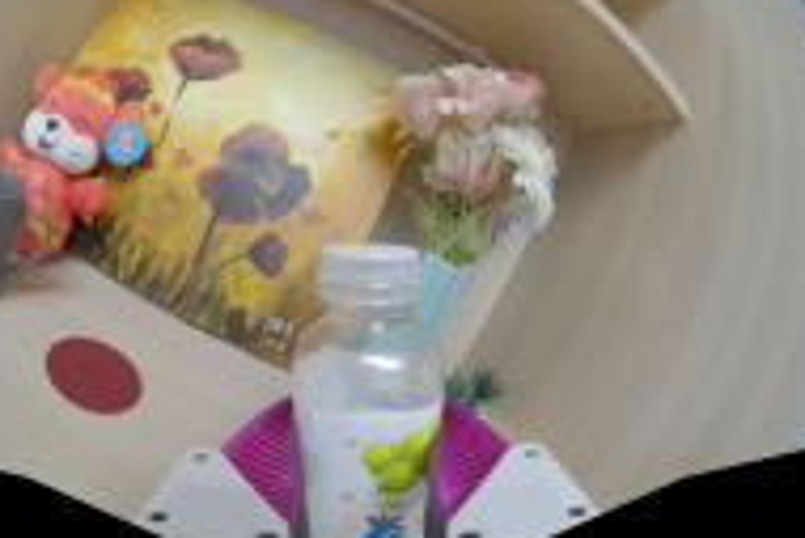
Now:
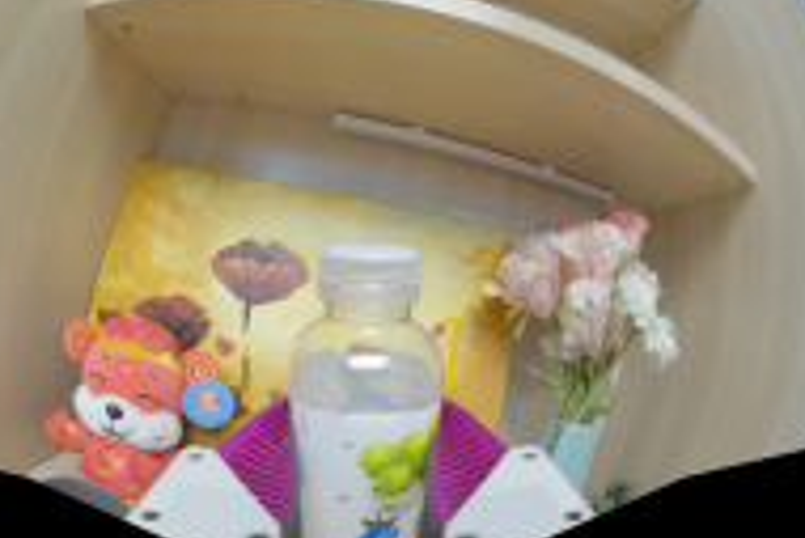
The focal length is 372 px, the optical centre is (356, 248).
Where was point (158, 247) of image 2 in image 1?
[133, 33]
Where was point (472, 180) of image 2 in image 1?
[408, 40]
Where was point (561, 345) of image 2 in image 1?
[437, 172]
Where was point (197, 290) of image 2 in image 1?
[150, 65]
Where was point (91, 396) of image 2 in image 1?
[40, 114]
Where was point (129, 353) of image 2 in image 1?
[81, 86]
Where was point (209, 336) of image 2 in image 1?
[147, 100]
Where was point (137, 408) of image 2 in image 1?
[70, 127]
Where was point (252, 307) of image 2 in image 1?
[188, 82]
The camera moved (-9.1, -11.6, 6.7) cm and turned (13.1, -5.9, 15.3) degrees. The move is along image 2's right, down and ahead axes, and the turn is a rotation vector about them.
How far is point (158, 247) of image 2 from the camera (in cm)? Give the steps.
Same point in image 1: (133, 33)
Lens distortion: too large to triangulate
Depth: about 39.3 cm
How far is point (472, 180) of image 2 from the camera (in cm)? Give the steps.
Same point in image 1: (408, 40)
Lens distortion: too large to triangulate
Depth: about 45.9 cm
